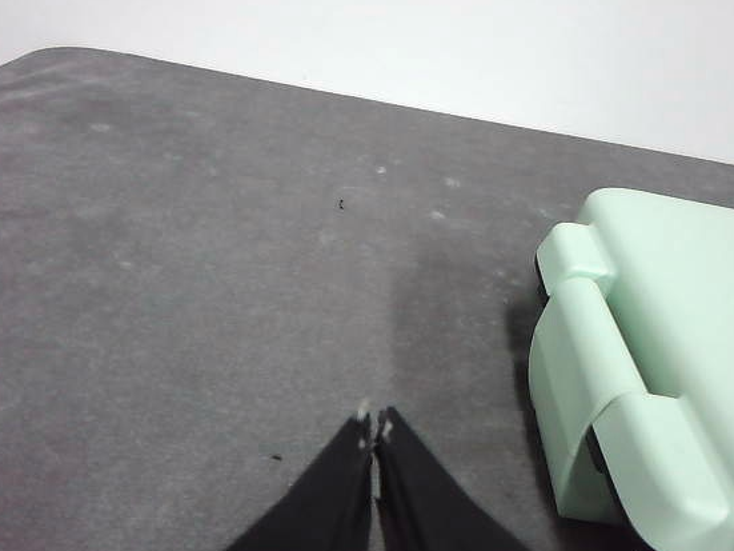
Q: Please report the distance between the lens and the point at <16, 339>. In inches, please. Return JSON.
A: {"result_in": 11.5}
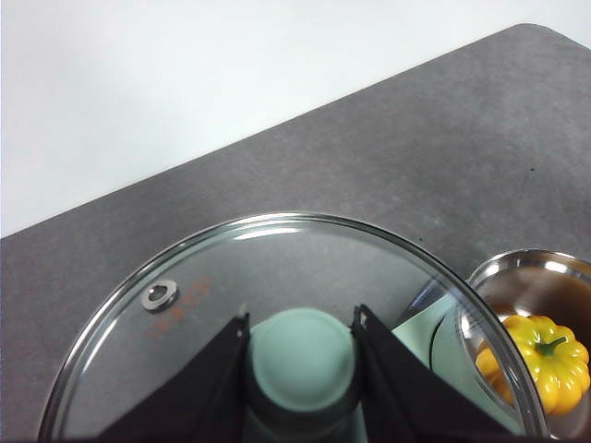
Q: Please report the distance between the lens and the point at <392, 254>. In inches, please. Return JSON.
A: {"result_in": 6.9}
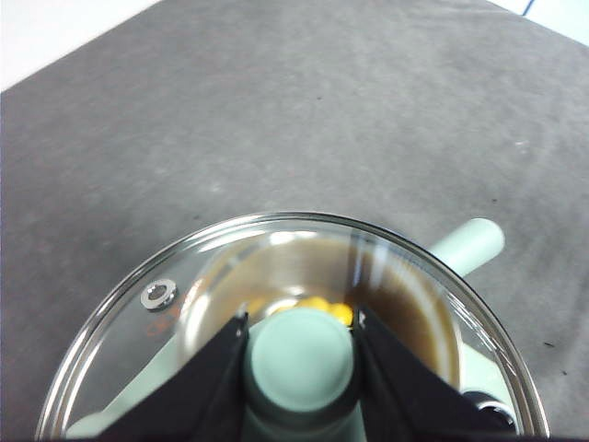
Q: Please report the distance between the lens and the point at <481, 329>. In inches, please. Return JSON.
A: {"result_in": 6.2}
